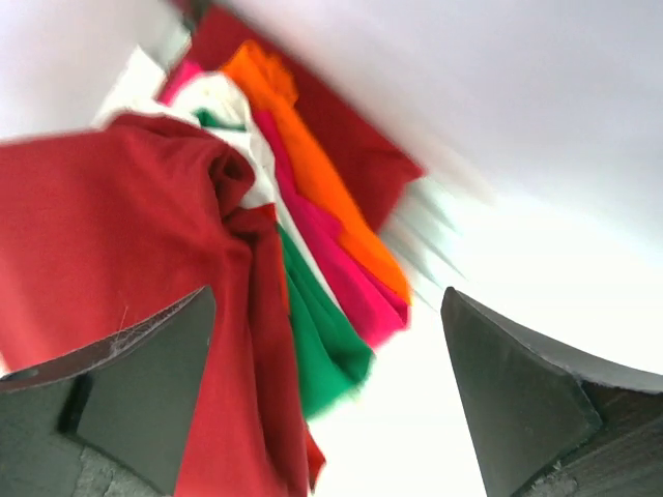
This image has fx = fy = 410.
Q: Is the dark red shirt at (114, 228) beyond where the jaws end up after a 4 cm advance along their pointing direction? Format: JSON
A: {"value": true}
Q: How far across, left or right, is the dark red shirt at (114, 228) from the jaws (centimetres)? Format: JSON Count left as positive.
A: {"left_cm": 11.2}
